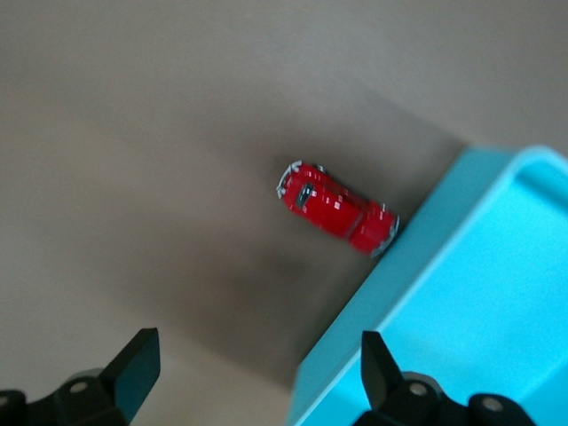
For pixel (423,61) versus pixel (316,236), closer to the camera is pixel (423,61).
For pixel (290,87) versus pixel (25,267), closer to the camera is pixel (290,87).
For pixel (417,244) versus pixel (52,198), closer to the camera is pixel (417,244).
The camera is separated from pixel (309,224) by 13 inches.
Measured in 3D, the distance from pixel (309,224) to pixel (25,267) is 13 inches.
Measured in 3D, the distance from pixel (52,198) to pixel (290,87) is 11 inches.
